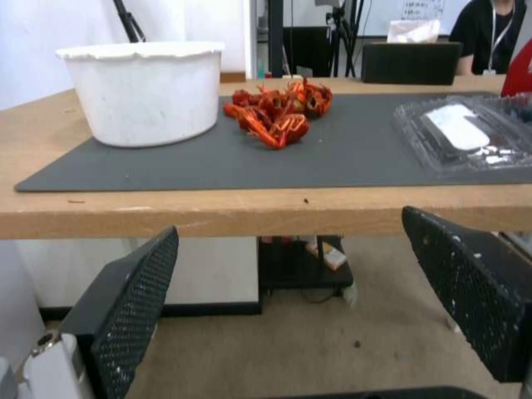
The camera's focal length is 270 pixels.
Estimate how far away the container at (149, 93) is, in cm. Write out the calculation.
Actual span ≈ 18.0 cm
Edges: (79, 97), (217, 91)
Apparent span = √((217 − 79)² + (97 − 91)²) = 138 px
Distance = focal length × actual span / apparent span = 270 × 18.0 / 138 = 35.2 cm
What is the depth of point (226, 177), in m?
0.28
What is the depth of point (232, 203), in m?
0.24
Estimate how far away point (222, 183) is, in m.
0.27
